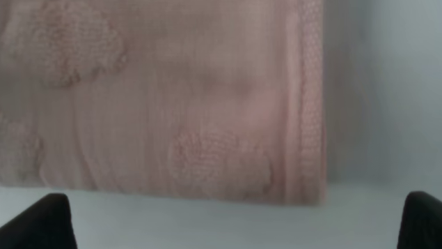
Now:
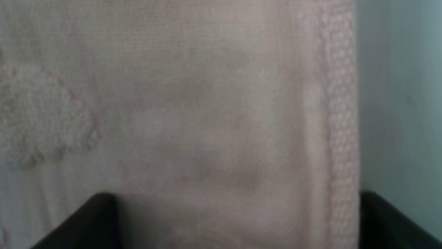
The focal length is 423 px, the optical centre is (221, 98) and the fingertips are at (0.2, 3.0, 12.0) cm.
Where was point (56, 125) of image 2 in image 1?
[95, 50]
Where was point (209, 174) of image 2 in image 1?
[213, 86]
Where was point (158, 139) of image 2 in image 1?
[175, 60]
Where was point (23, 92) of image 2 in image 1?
[72, 22]
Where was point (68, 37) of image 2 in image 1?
out of view
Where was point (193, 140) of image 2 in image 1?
[202, 60]
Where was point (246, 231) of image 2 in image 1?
[238, 129]
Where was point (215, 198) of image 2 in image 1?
[215, 105]
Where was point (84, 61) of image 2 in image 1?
out of view
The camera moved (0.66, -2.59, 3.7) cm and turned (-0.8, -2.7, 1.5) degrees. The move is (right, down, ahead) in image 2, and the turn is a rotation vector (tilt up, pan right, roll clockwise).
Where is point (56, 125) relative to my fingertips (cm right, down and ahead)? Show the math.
Same point in image 1: (95, 50)
Lens distortion: small
With the camera's turn undone = (95, 50) rotated by (0.8, 2.7, -1.5) degrees = (115, 48)
Parallax in y = 48 - 125 = -77 px
Pixels from centre = 48 - 98 = -50 px
Depth = (focal length · move down - pixels from centre · move ahead) / parallax = (423 · (-2.59) - (-50) · 3.7) / (-77) = (-1095.57 - (-185)) / (-77) = -910.57 / (-77) = 11.8 cm
Right of the camera = (x - centre x) · depth / focal length = (56 - 221) · 11.8 / 423 = -4.6 cm
Down from the camera = (y - centre y) · depth / focal length = (125 - 98) · 11.8 / 423 = 0.8 cm
Offset = (right, down, depth) - fingertips = (-4.6, 0.8, 11.8) - (0.2, 3.0, 12.0) = (-4.8, -2.2, -0.2) cm
Between the fingers? no
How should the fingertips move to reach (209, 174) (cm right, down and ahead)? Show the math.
Same point in image 1: (213, 86)
Lens distortion: small
With the camera's turn undone = (213, 86) rotated by (0.8, 2.7, -1.5) degrees = (233, 80)
Parallax in y = 80 - 174 = -94 px
Pixels from centre = 80 - 98 = -18 px
Depth = (focal length · move down - pixels from centre · move ahead) / parallax = (423 · (-2.59) - (-18) · 3.7) / (-94) = (-1095.57 - (-66.6)) / (-94) = -1028.97 / (-94) = 10.9 cm
Right of the camera = (x - centre x) · depth / focal length = (209 - 221) · 10.9 / 423 = -0.3 cm
Down from the camera = (y - centre y) · depth / focal length = (174 - 98) · 10.9 / 423 = 2.0 cm
Offset = (right, down, depth) - fingertips = (-0.3, 2.0, 10.9) - (0.2, 3.0, 12.0) = (-0.5, -1.0, -1.1) cm
Between the fingers? maybe
